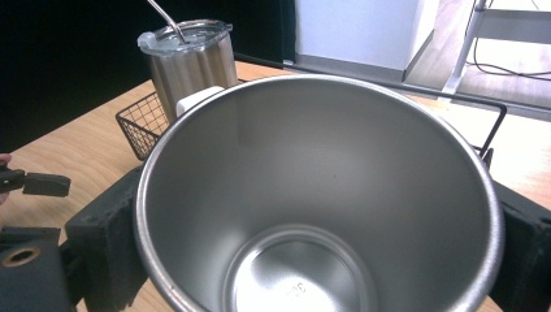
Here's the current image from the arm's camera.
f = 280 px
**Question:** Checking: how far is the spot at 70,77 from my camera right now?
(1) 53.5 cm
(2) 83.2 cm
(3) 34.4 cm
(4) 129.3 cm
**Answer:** (2) 83.2 cm

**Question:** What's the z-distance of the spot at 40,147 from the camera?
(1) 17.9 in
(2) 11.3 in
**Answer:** (1) 17.9 in

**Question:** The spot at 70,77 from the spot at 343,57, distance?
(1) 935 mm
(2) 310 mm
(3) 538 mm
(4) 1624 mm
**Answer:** (4) 1624 mm

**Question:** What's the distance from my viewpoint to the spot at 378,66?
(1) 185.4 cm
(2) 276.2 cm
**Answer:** (1) 185.4 cm

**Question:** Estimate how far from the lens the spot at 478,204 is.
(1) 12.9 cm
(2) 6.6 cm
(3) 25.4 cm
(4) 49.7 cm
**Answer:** (2) 6.6 cm

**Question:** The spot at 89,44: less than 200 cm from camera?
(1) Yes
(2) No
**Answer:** (1) Yes

